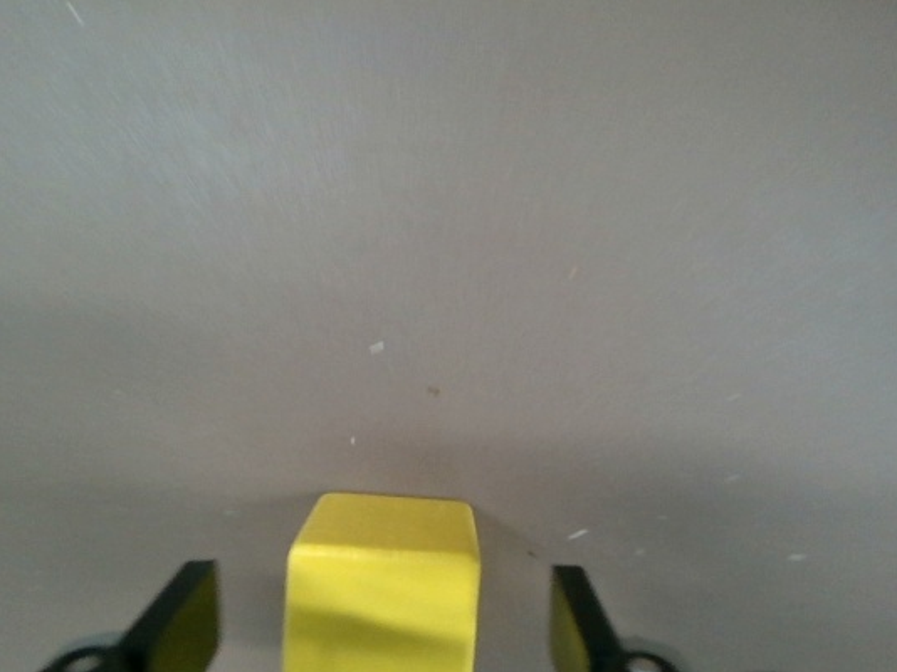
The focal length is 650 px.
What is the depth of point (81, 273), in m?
0.204
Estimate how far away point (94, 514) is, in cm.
21.0
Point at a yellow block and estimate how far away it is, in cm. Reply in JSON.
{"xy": [383, 632], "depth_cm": 16.0}
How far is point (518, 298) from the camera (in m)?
0.203
